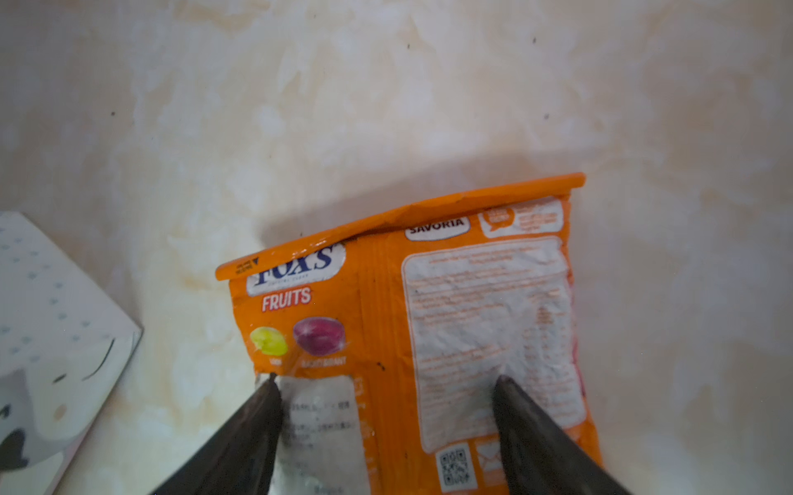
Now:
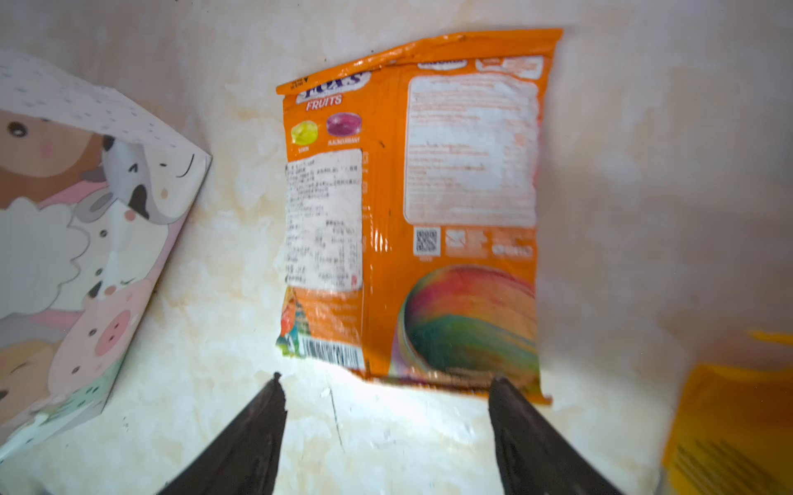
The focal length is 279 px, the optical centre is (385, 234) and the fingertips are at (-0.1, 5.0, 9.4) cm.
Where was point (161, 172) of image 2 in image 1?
[55, 389]
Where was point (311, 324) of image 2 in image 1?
out of view
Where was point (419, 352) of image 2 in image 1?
out of view
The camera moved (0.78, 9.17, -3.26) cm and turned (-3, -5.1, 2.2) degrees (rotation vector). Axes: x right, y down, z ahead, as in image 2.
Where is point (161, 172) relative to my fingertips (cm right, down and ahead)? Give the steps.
Same point in image 1: (55, 389)
Lens distortion: small
With the camera's turn undone = (55, 389) rotated by (3, 5.1, -2.2) degrees = (121, 368)
Parallax in y = 368 - 172 = 196 px
Pixels from centre = 368 - 234 = 134 px
Depth = (focal length · move down - pixels from centre · move ahead) / parallax = (279 · 9.17 - 134 · (-3.26)) / 196 = (2558.43 - (-436.84)) / 196 = 2995.27 / 196 = 15.3 cm
Right of the camera ≈ -12.3 cm
Down from the camera ≈ -3.2 cm
Offset = (right, down, depth) - fingertips = (-12.3, -3.2, 15.3) - (-0.1, 5.0, 9.4) = (-12.2, -8.2, 5.9) cm
Between the fingers? no
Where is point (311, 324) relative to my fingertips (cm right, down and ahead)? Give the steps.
Same point in image 1: out of view, so can't triangulate
Depth by eye ≈ 12.8 cm
Right of the camera ≈ -3.4 cm
Down from the camera ≈ 3.8 cm
Offset = (right, down, depth) - fingertips = (-3.4, 3.8, 12.8) - (-0.1, 5.0, 9.4) = (-3.3, -1.2, 3.4) cm
Between the fingers? no
